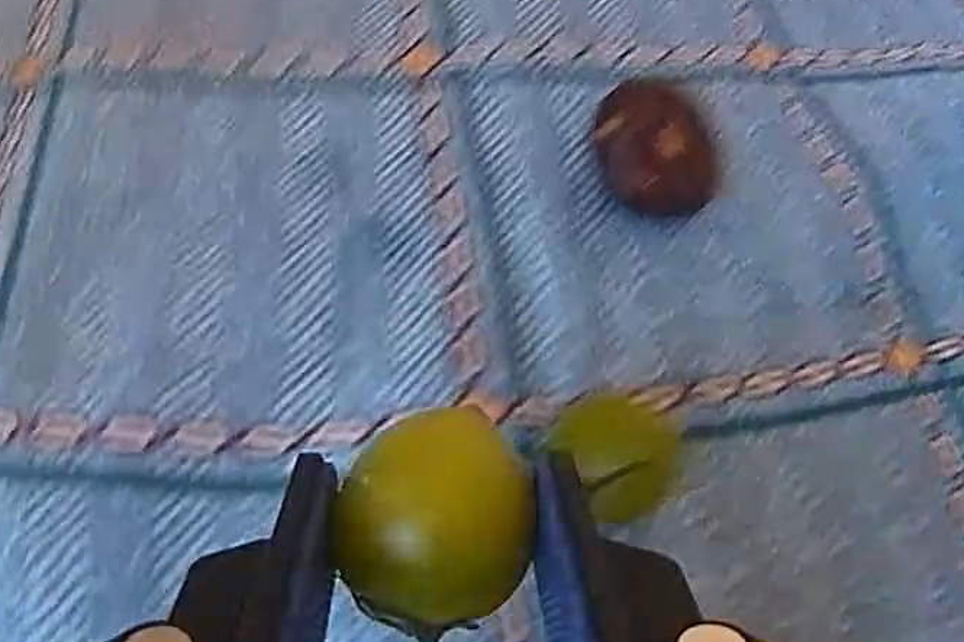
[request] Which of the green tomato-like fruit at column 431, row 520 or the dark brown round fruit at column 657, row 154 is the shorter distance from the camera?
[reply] the green tomato-like fruit
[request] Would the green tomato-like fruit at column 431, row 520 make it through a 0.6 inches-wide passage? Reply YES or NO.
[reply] NO
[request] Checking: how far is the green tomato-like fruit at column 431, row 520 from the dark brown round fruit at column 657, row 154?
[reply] 163 millimeters
